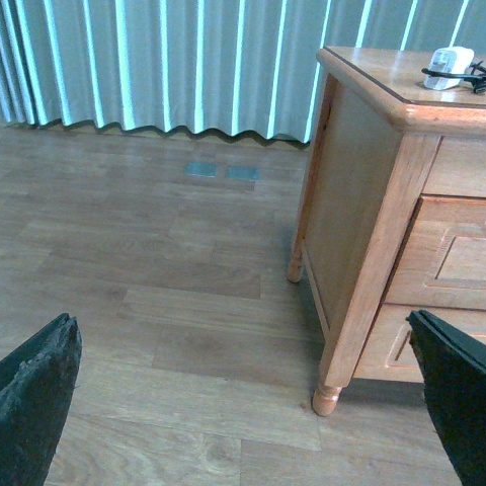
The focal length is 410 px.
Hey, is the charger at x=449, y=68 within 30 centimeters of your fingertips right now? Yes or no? No
